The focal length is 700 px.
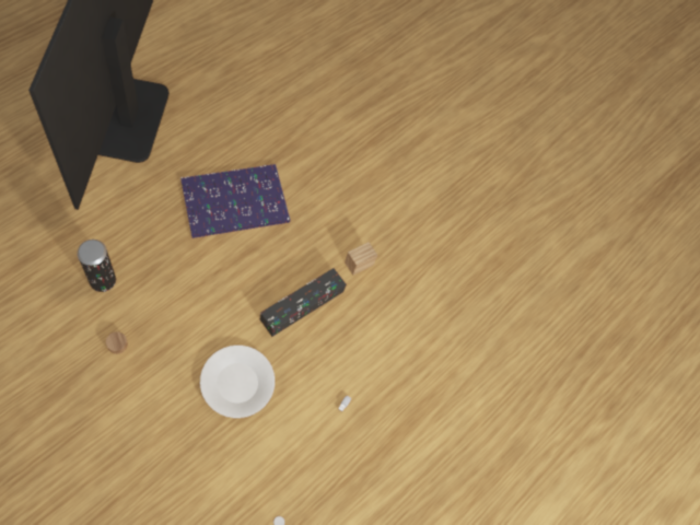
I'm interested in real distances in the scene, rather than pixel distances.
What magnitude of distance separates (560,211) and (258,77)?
0.769 m

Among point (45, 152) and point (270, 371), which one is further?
point (45, 152)

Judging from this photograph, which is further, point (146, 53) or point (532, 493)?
point (146, 53)

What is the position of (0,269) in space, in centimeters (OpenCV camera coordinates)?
(-69.3, 1.4, 134.0)

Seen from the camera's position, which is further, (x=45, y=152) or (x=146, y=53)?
(x=146, y=53)

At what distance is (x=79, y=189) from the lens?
1.318m

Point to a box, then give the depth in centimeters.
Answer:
[302, 302], 137.1 centimeters

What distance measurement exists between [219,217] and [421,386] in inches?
21.39

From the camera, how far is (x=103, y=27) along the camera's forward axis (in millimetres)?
1280

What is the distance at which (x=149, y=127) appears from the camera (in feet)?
5.012

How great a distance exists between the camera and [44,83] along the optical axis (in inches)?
41.46

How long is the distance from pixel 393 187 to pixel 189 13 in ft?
2.227

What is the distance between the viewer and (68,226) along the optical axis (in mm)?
1403

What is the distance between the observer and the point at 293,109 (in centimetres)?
162.3

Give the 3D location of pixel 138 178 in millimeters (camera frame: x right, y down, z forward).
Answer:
(-457, -181, 1478)

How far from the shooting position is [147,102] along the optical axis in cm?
155.6

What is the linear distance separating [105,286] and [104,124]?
1.109 feet

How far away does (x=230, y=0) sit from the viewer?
5.711 feet

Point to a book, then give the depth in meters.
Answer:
(234, 200), 1.480 meters

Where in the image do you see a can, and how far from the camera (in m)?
(96, 265), 1.246 m

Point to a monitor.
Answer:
(94, 88)
